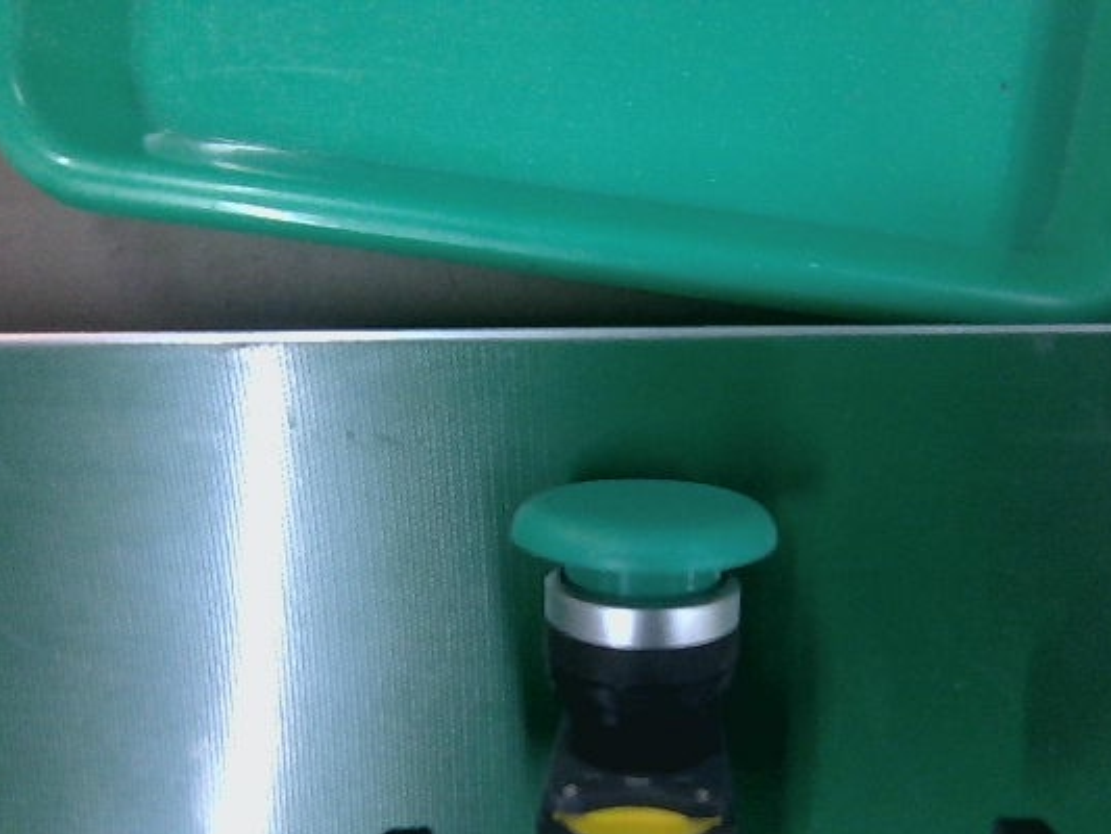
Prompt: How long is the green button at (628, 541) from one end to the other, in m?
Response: 0.042 m

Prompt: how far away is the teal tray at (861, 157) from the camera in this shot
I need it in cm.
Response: 21.7 cm

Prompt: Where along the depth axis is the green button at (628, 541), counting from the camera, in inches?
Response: 5.7 in

